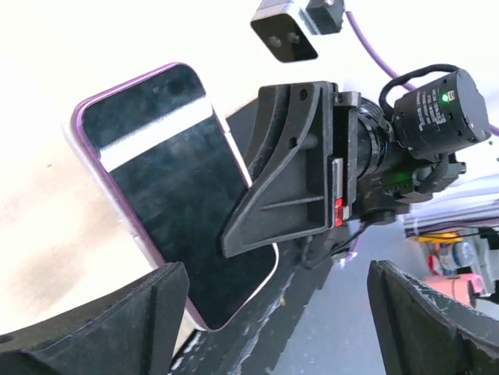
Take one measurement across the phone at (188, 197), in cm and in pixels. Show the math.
Actual span ≈ 14.3 cm
Endpoints: (123, 83), (247, 300)
Span in the image = sqrt((247 - 123)^2 + (300 - 83)^2) = 250 px
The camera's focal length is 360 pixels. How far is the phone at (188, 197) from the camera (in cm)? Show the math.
Distance from the camera = focal length * actual span / span in the image = 360 * 14.3 / 250 = 20.6 cm
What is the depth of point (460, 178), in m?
0.38
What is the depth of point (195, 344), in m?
0.36
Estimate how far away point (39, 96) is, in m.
0.28
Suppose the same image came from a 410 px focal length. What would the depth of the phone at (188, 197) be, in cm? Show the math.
Distance from the camera = focal length * actual span / span in the image = 410 * 14.3 / 250 = 23.5 cm
